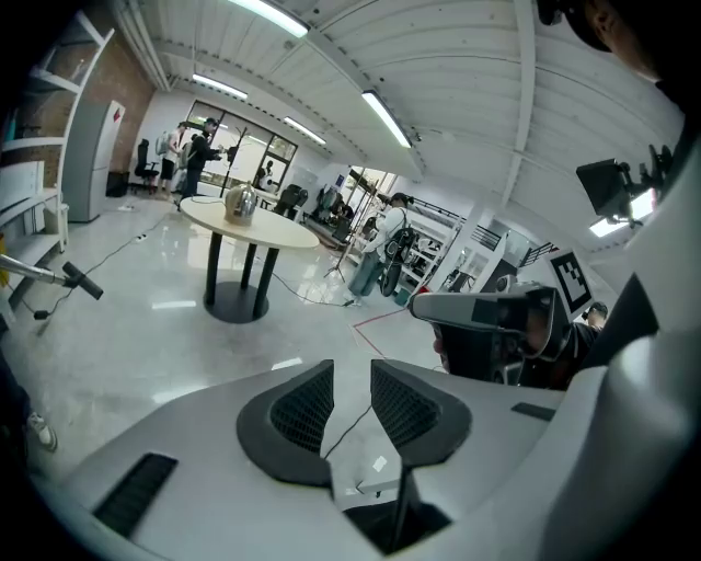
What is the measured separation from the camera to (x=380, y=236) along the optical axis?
76.11 inches

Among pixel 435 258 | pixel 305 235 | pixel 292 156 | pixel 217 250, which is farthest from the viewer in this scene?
pixel 292 156

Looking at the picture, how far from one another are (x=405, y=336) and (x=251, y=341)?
1.857m

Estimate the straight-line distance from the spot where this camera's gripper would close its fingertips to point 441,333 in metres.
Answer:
0.101

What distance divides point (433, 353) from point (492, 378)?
2.322m

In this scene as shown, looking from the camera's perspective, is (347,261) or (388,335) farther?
(347,261)

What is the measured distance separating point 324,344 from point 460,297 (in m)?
1.414

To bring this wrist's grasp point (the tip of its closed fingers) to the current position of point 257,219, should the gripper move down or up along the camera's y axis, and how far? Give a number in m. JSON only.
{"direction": "up", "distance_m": 0.486}

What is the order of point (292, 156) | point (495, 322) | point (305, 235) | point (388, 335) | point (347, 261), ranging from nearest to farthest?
point (495, 322)
point (305, 235)
point (388, 335)
point (347, 261)
point (292, 156)

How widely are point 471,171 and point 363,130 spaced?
2447mm

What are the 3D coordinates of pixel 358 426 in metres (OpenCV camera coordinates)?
(0.036, 0.931, 0.853)

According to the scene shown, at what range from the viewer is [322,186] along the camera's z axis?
19.734 ft

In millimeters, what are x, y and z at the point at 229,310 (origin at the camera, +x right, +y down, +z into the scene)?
(-1012, 248, 1168)

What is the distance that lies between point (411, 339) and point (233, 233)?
2.276 meters

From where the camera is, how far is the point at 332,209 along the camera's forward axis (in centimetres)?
642.8

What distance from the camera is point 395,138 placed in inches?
107.12

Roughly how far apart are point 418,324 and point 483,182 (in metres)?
3.061

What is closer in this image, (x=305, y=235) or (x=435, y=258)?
(x=305, y=235)

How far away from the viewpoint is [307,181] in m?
5.210

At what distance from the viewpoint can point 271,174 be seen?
15.631 feet

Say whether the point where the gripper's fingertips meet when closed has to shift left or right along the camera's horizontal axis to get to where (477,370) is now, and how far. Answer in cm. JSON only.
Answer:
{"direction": "right", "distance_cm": 13.1}

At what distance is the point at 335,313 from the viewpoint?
189.9 centimetres

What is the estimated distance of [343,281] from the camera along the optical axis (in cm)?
291.8

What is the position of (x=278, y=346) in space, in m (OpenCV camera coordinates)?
(-0.559, 0.501, 1.142)

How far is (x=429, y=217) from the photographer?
3269 millimetres

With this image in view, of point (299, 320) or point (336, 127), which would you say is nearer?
point (299, 320)

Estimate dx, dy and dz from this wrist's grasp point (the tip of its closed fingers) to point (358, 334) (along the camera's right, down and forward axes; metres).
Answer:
(0.054, 0.535, 1.634)
